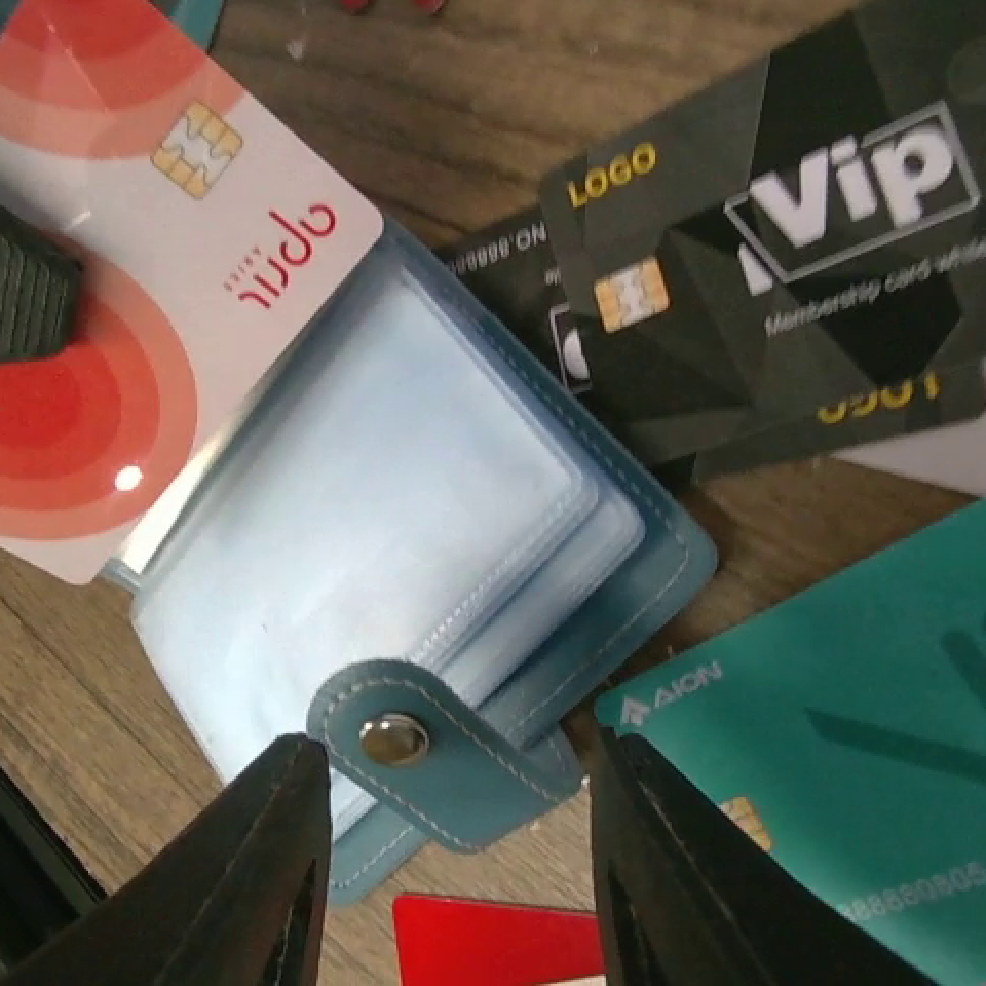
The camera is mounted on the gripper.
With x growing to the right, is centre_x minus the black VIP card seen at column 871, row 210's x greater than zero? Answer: no
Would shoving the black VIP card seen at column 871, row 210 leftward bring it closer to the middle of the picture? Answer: yes
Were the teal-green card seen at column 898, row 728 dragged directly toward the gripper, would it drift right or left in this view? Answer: left
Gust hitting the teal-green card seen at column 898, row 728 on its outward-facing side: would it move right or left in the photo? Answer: left
